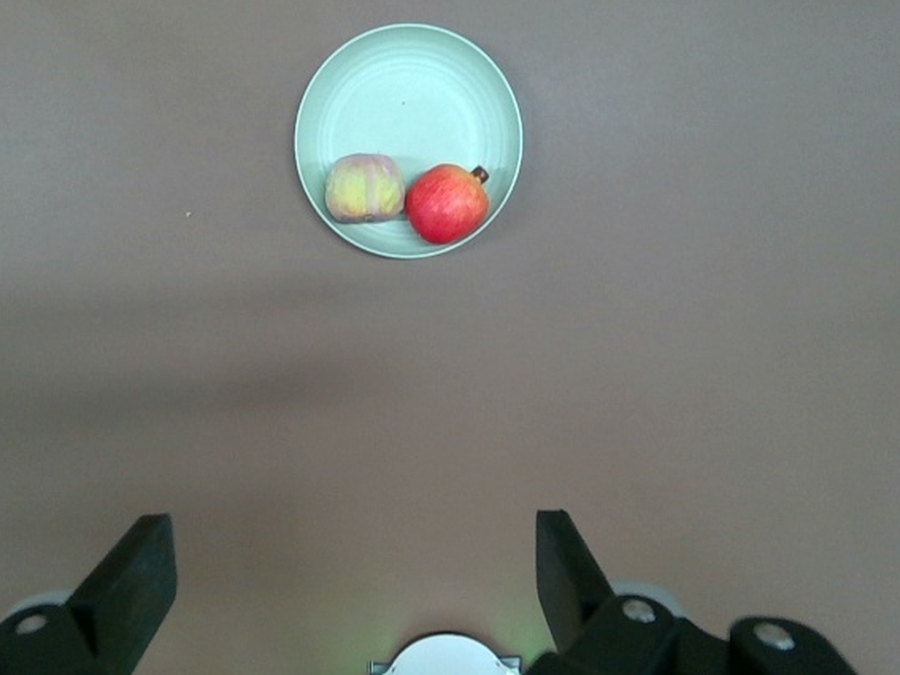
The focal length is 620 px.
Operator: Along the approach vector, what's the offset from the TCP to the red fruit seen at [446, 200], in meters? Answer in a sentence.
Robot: The red fruit seen at [446, 200] lies ahead of the gripper tips, along the gripper axis, by 0.416 meters.
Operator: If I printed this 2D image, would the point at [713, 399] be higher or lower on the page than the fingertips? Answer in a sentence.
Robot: The point at [713, 399] is higher in the 2D image.
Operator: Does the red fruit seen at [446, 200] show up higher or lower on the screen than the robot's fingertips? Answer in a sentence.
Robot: The red fruit seen at [446, 200] is higher in the picture.
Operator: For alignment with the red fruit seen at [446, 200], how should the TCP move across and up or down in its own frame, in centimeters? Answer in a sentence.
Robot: In the end effector's frame, pointing the fingers straight at the red fruit seen at [446, 200] calls for a shift of 6.1 centimeters to the right and 10.3 centimeters up.
